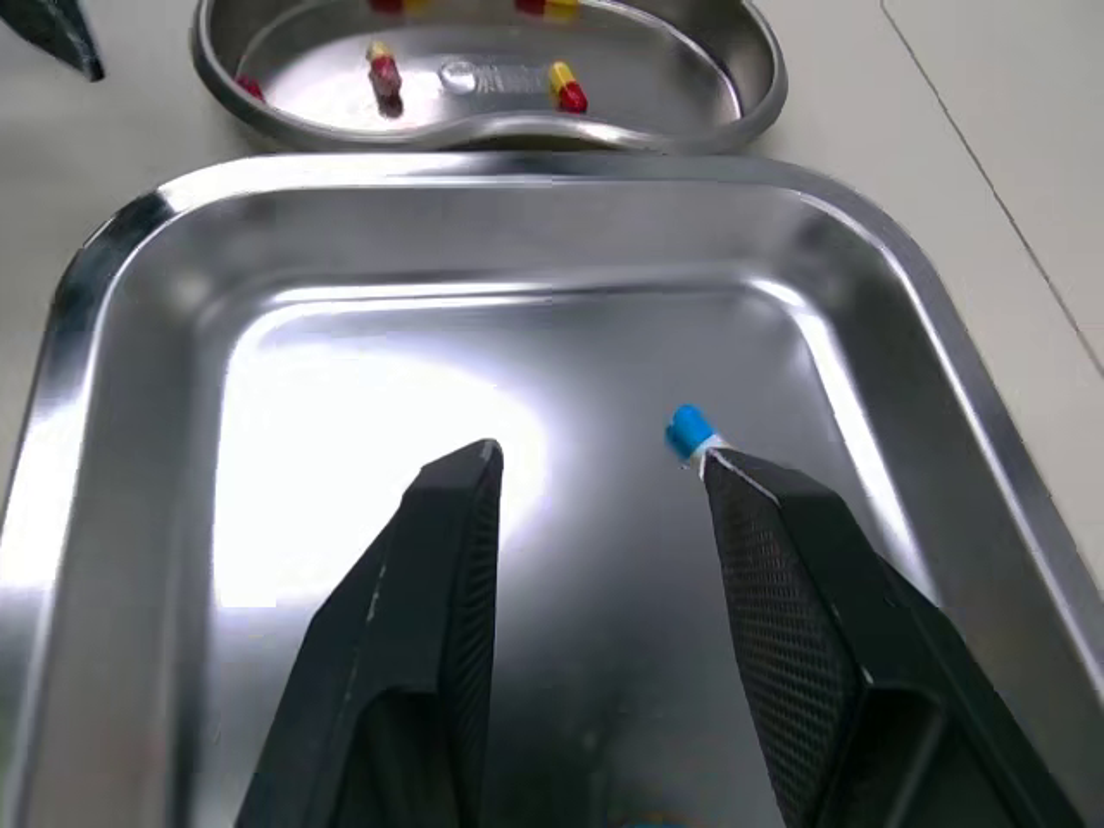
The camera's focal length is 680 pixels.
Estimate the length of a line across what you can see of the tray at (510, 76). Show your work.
Real size ≈ 18.3 cm
Edge pixels: (200, 76), (785, 76)
Apparent size = 785 − 200 = 585 px
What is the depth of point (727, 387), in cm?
19.0
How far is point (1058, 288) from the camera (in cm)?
23.7
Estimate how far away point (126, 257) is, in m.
0.147
